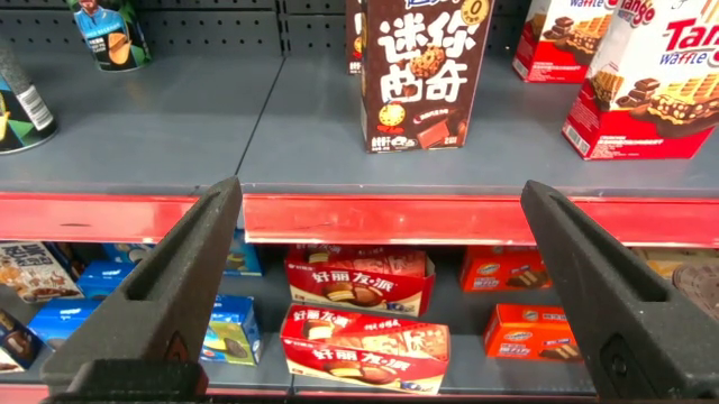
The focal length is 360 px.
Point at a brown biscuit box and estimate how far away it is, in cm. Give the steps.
Pixel: (422, 35)
Endpoints: (362, 75), (478, 76)
Size in the image = √((478 − 362)² + (76 − 75)²) = 116 px
Actual size ≈ 9.1 cm
Depth = focal length × actual size / size in the image = 360 × 9.1 / 116 = 28.2 cm
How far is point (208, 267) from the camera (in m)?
0.093
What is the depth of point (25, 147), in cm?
33.1
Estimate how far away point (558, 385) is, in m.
0.553
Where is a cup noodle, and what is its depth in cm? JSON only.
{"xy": [645, 108], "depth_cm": 28.3}
